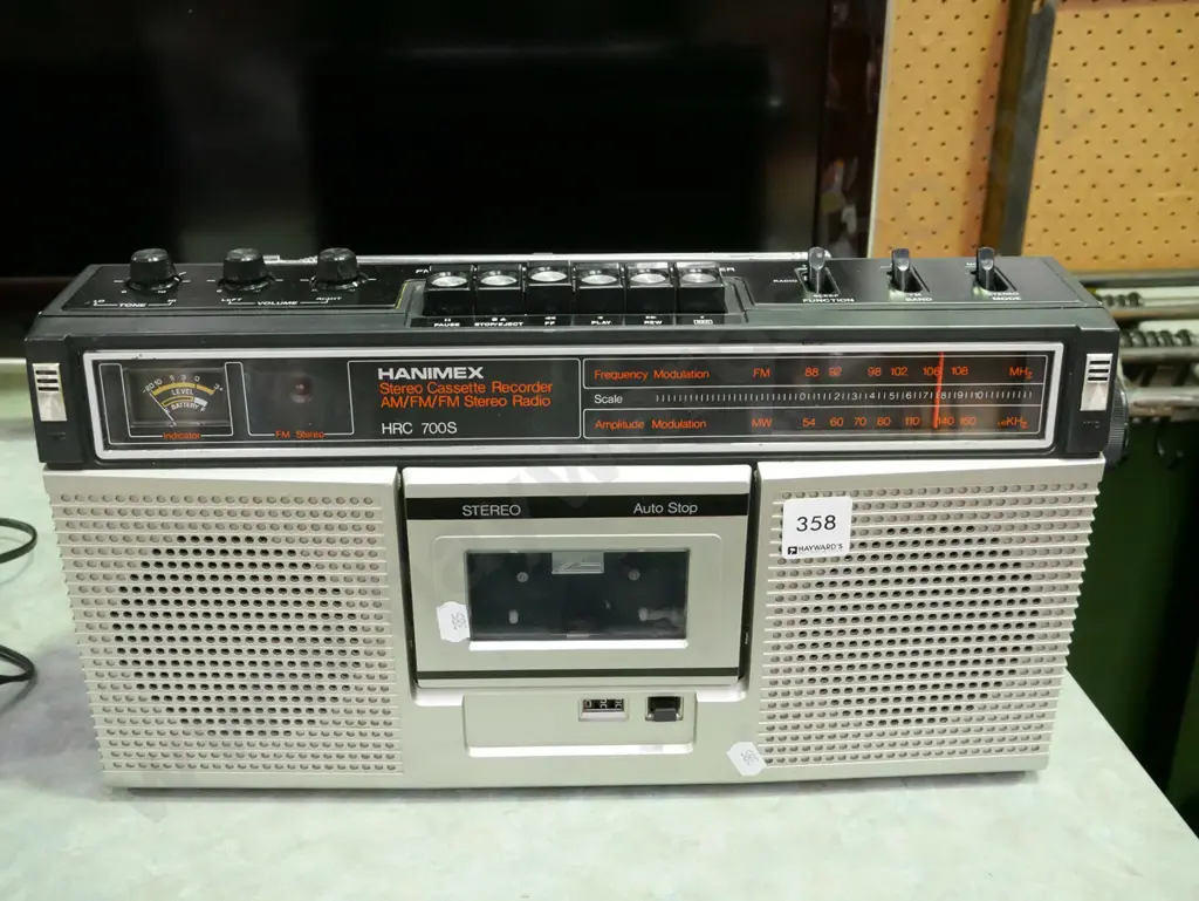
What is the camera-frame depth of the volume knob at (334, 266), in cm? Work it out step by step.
Opposite edges: (316, 266), (359, 266)
Physical size across the line of sight ≈ 1.7 cm
Size in pixels = 359 - 316 = 43 px
Focal length ≈ 1390 px
Distance = focal length · physical size / size in pixels = 1390 · 1.7 / 43 = 55.0 cm
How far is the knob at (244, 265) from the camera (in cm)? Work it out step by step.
Opposite edges: (222, 269), (267, 269)
Physical size across the line of sight ≈ 1.7 cm
Size in pixels = 267 - 222 = 45 px
Distance = focal length · physical size / size in pixels = 1390 · 1.7 / 45 = 52.5 cm
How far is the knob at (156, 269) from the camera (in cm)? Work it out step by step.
Opposite edges: (127, 278), (178, 278)
Physical size across the line of sight ≈ 2.0 cm
Size in pixels = 178 - 127 = 51 px
Distance = focal length · physical size / size in pixels = 1390 · 2.0 / 51 = 54.5 cm
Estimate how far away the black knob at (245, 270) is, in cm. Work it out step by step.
Opposite edges: (221, 275), (269, 275)
Physical size across the line of sight ≈ 1.8 cm
Size in pixels = 269 - 221 = 48 px
Distance = focal length · physical size / size in pixels = 1390 · 1.8 / 48 = 52.1 cm
